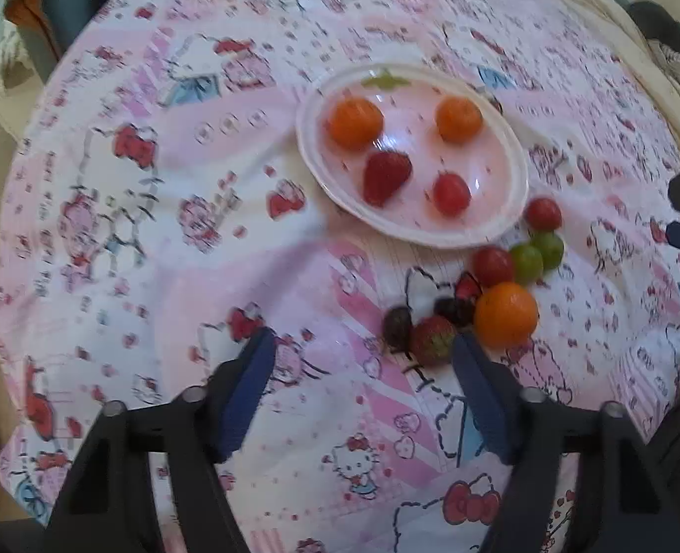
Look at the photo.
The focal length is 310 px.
Less than 100 millimeters between the lens and the point at column 279, row 310?
(A) No
(B) Yes
A
the depth at the bedspread at column 163, row 244?
(A) 186 millimeters
(B) 628 millimeters
(C) 101 millimeters
(D) 342 millimeters
A
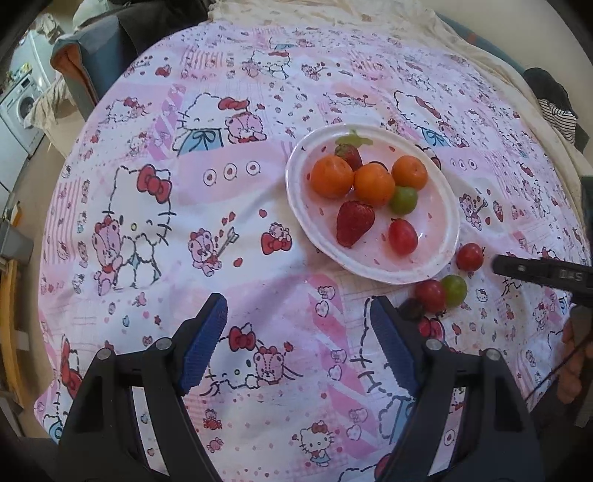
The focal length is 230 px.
Less than 400 millimeters between the lens and the red grape at column 402, row 236?
(A) Yes
(B) No
A
the depth at the white plate at column 450, row 207?
(A) 378 millimeters
(B) 130 millimeters
(C) 222 millimeters
(D) 76 millimeters
C
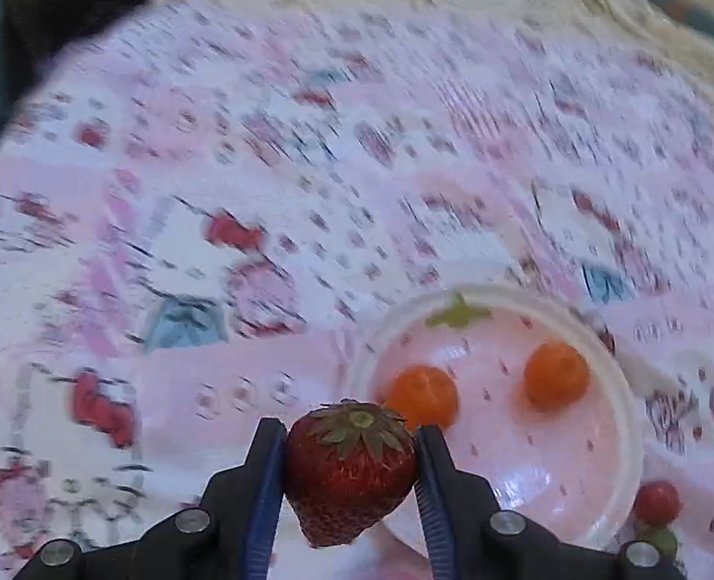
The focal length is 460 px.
Less than 200 millimeters between the lens and the point at column 318, row 132?
(A) Yes
(B) No
B
the depth at the strawberry at column 349, row 472?
(A) 66 millimeters
(B) 98 millimeters
(C) 44 millimeters
B
